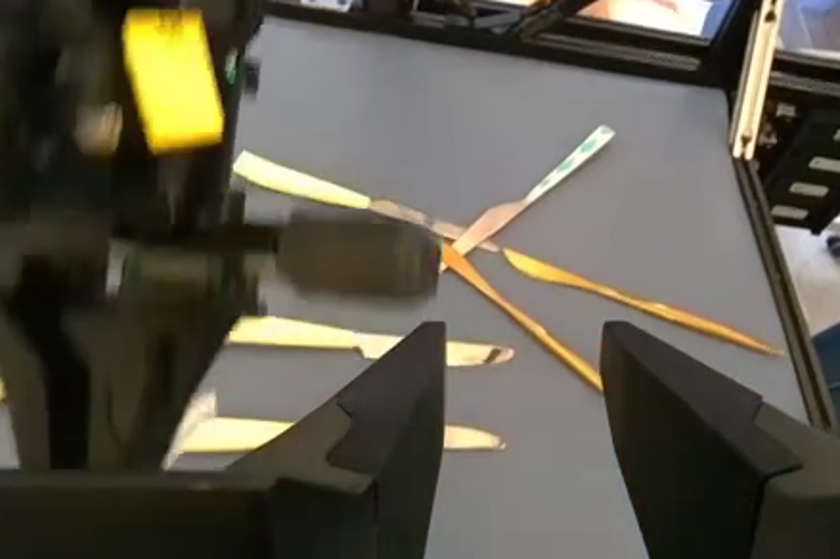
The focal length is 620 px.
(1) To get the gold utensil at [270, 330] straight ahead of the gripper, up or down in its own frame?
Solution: It's down.
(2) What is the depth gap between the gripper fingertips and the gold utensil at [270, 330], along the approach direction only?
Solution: Around 26.2 cm to go.
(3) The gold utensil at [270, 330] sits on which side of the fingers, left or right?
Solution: Left, that's it.
